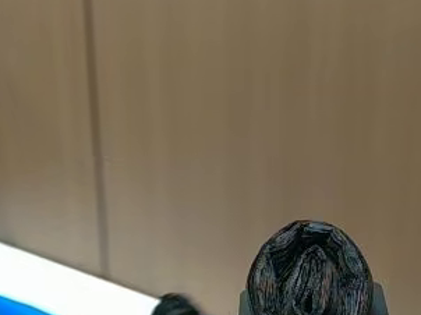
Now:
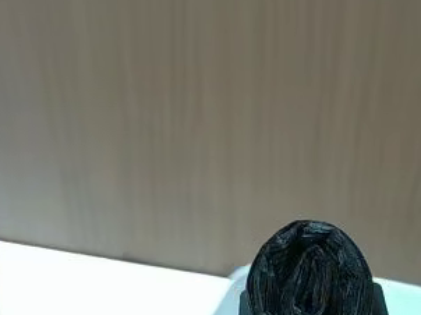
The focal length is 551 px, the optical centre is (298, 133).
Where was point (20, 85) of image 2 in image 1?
[312, 212]
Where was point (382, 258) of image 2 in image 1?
out of view
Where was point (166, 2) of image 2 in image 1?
out of view
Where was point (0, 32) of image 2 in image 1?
[306, 169]
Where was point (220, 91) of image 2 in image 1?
out of view
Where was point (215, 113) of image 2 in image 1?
out of view
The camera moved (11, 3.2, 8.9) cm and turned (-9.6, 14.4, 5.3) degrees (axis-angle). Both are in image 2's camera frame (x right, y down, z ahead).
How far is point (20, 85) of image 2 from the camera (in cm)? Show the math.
In image 1: (312, 212)
Lens distortion: small
With the camera's turn undone = (312, 212) rotated by (9.6, -14.4, -5.3) degrees = (175, 124)
Parallax in x = 175 - 20 = 155 px
Pixels from centre = 175 - 298 = -123 px
Depth = (focal length * move right - pixels from centre * move ahead) / parallax = (551 * 11 - (-123) * 8.9) / 155 = (6061 - (-1094.7)) / 155 = 7155.7 / 155 = 46.2 cm
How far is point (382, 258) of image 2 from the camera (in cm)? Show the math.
In image 1: out of view, so can't triangulate
Depth by eye ~ 46.5 cm
